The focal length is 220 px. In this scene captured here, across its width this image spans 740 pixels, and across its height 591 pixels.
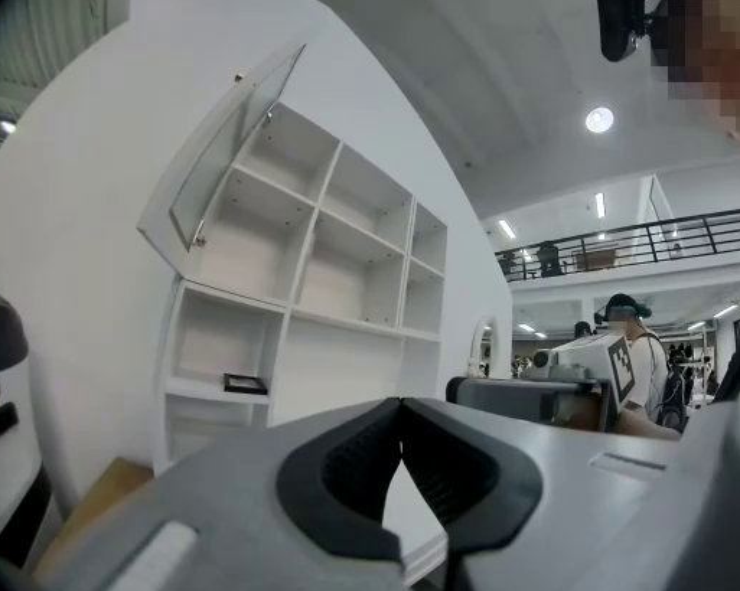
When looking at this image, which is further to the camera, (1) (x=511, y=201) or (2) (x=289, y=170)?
(1) (x=511, y=201)

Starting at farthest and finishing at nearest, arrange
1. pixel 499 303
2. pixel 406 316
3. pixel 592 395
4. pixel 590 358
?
pixel 499 303
pixel 406 316
pixel 590 358
pixel 592 395

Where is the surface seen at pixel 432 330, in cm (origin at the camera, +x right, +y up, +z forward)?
(29.7, -17.2, 101.5)

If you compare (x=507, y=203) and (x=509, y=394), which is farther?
(x=507, y=203)

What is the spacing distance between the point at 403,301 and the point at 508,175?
5752 millimetres

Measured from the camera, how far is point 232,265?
0.707m

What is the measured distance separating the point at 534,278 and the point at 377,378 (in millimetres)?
4320

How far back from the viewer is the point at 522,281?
380.0cm

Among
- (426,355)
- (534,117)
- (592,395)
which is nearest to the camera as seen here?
(592,395)

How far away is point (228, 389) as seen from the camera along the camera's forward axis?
501 mm

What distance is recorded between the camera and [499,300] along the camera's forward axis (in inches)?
84.90

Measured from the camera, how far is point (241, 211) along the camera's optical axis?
0.720 m

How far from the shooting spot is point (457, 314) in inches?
61.37

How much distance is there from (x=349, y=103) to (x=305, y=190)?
777mm

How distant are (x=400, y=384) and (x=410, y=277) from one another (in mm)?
577

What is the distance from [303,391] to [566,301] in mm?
4592

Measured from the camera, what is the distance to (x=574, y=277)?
9.790ft

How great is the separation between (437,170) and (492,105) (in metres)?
3.945

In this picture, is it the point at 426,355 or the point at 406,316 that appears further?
the point at 406,316

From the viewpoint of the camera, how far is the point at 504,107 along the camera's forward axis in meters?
3.204

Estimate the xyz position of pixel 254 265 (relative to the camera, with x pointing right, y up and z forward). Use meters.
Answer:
(-0.412, 0.104, 0.743)

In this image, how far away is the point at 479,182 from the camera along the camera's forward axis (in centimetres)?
498.3

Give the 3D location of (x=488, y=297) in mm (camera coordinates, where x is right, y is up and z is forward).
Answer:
(1164, -22, 1960)
